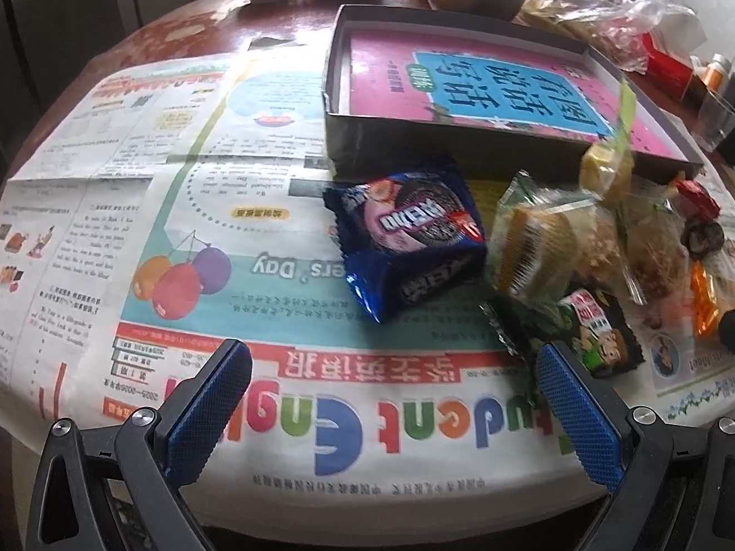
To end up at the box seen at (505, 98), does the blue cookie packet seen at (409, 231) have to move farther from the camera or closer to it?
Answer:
farther
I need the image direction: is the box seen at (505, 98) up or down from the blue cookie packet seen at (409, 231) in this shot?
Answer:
up
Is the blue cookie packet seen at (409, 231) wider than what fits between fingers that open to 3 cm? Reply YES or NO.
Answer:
YES
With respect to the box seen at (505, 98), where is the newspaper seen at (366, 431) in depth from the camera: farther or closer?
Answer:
closer
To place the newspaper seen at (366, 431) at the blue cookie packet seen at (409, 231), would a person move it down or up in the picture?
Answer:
up
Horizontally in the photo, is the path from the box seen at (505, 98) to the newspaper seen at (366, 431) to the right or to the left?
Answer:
left
